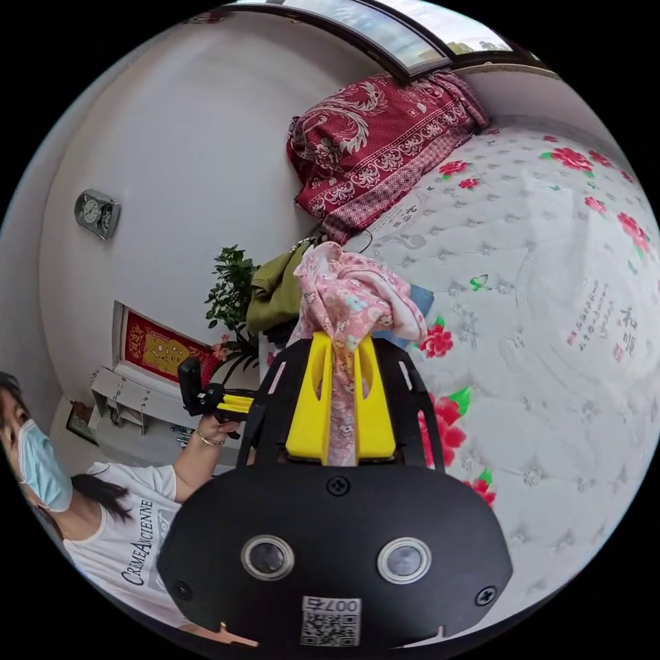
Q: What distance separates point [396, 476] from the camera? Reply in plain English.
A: Roughly 45 millimeters from the viewpoint.
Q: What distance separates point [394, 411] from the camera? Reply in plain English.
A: Roughly 70 millimeters from the viewpoint.
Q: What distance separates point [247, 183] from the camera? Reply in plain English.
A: Roughly 940 millimeters from the viewpoint.
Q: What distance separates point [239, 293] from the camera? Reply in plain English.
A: Roughly 893 millimeters from the viewpoint.
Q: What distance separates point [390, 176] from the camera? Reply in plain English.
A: Roughly 704 millimeters from the viewpoint.
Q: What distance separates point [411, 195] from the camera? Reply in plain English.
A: Roughly 702 millimeters from the viewpoint.
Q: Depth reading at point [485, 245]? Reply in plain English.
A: Roughly 382 millimeters from the viewpoint.
